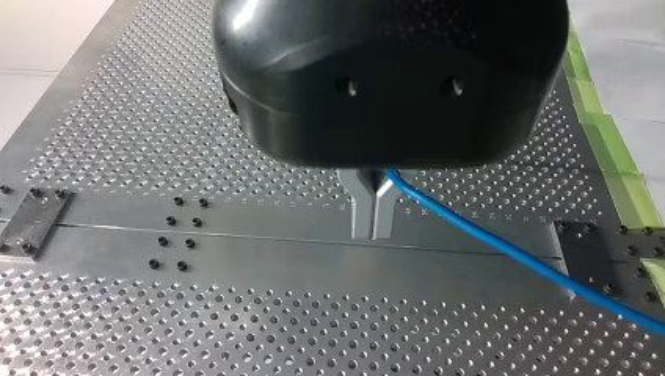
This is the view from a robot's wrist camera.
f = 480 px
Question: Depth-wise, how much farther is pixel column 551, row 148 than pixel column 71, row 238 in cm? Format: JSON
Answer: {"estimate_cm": 11.7}

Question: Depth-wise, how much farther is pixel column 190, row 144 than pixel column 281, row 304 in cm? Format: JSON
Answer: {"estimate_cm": 15.4}

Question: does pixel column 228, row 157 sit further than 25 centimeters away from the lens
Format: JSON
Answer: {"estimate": true}

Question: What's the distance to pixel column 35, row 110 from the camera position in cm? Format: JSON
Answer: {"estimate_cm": 67.8}

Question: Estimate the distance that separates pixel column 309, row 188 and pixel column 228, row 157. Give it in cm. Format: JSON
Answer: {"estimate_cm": 12.2}

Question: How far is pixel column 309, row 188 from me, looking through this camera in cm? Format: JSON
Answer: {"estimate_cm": 59.5}

